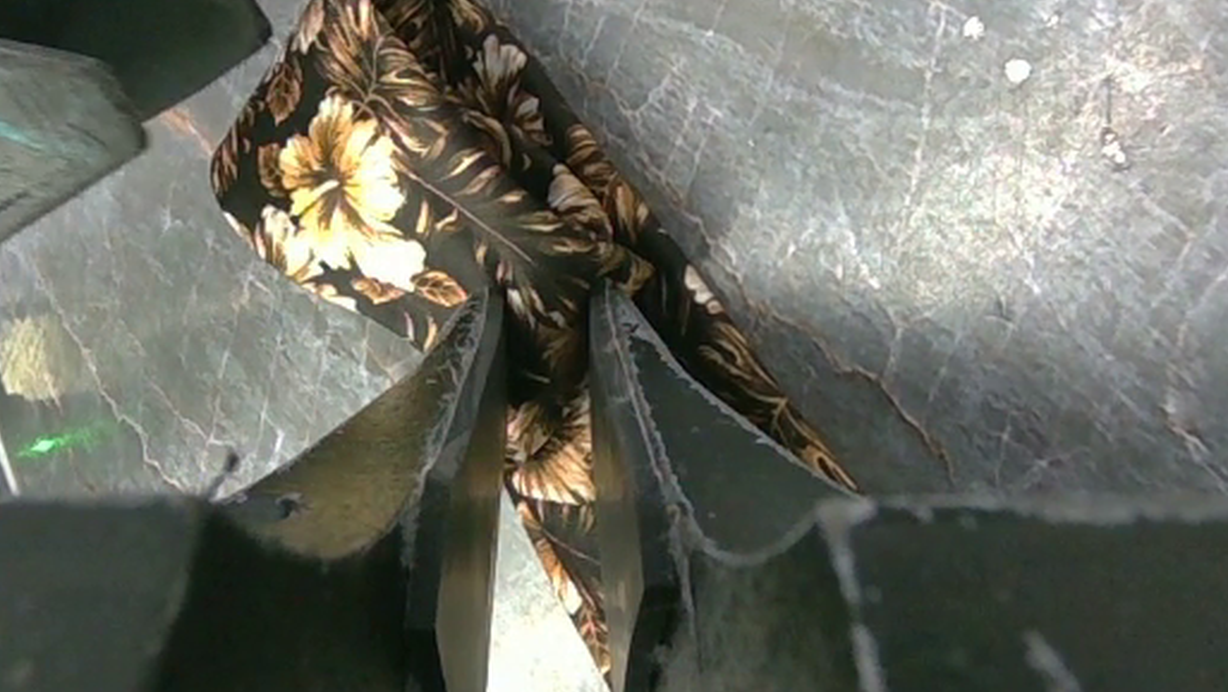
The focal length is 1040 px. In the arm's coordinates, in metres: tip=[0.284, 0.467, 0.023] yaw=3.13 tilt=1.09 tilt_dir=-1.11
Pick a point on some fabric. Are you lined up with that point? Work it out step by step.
Fabric: pixel (417, 183)
Spot straight below the gripper: (605, 307)
Error right in the image ≈ -0.008 m
Error up in the image ≈ 0.019 m
Image right, in the arm's axes = (cos(yaw), sin(yaw)) = (cos(3.13), sin(3.13)) = (-1.000, 0.012)
Image up, in the arm's axes = (-sin(yaw), cos(yaw)) = (-0.012, -1.000)
Move = error right · image right + error up · image up = -0.008 · (-1.000, 0.012) + 0.019 · (-0.012, -1.000) = (0.008, -0.019) m
Target = tip + move = (0.284, 0.467) + (0.008, -0.019) = (0.292, 0.448) m
Distance to move = √(0.008² + (-0.019)²) = 0.021 m
Lined up (within 0.02 m)? 0.021 ≥ 0.02, so no
